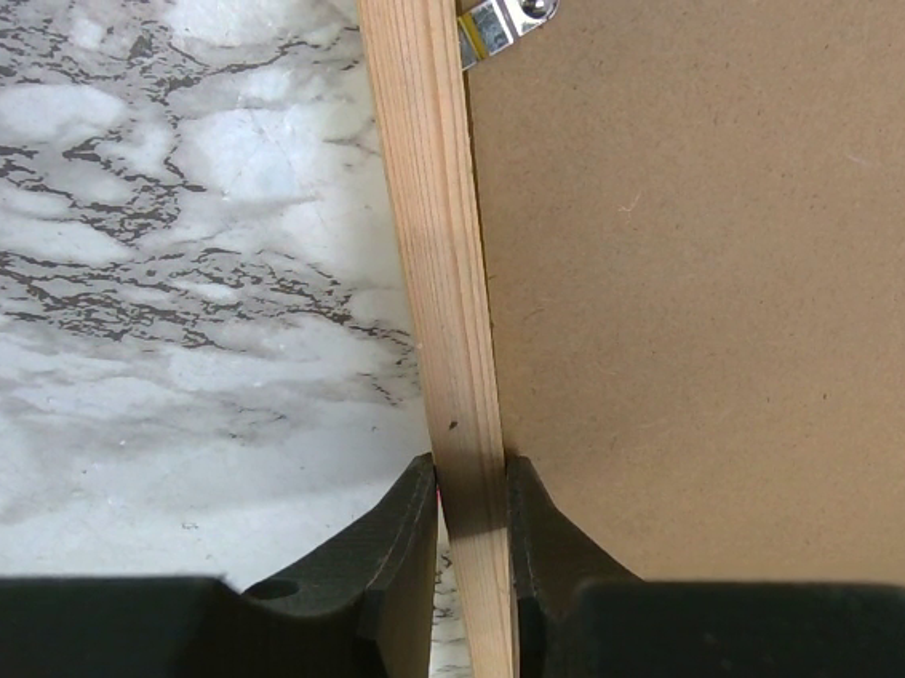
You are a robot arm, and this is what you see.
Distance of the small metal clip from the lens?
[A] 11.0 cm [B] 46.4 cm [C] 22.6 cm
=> [A] 11.0 cm
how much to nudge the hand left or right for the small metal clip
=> right 0.5 cm
